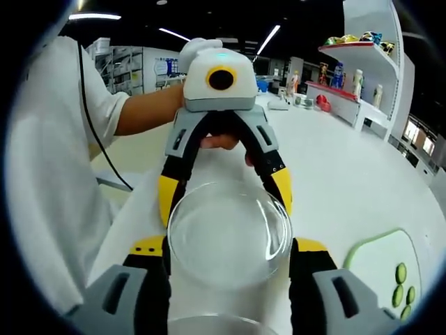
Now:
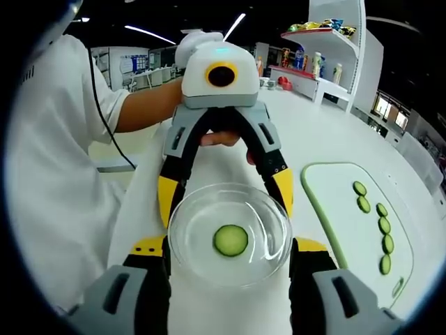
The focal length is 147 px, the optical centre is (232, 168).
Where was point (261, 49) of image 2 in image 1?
[296, 64]
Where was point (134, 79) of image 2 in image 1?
[167, 82]
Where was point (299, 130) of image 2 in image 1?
[346, 176]
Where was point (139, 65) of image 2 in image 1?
[173, 68]
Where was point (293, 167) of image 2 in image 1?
[336, 251]
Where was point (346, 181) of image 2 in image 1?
[390, 263]
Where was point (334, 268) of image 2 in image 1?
on the gripper
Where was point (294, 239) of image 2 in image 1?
on the gripper
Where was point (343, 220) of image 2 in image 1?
out of view
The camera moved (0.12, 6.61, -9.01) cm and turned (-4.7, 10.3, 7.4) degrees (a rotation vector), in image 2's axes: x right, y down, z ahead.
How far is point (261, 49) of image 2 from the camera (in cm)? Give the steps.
In image 1: (296, 64)
Lens distortion: too large to triangulate
Depth ≈ 510.3 cm
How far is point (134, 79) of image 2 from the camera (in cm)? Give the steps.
In image 1: (167, 82)
Lens distortion: too large to triangulate
Depth ≈ 426.8 cm
